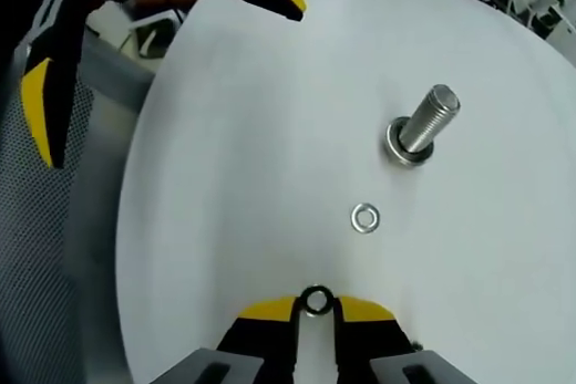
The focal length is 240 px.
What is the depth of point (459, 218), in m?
0.148
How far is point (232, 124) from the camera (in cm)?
16.7
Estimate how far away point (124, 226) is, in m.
0.148
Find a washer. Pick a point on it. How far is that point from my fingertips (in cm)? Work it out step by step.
Where the fingertips would meet: pixel (312, 303), depth ≈ 12.5 cm
Washer: pixel (364, 218), depth ≈ 14.8 cm
Ahead = object depth - fingertip depth = 14.8 - 12.5 = 2.3 cm
Right of the fingertips ≈ 3.4 cm
Down from the fingertips ≈ -4.7 cm
Total distance = √(ahead² + right² + down²) = √(2.3² + 3.4² + (-4.7)²) = 6.2 cm
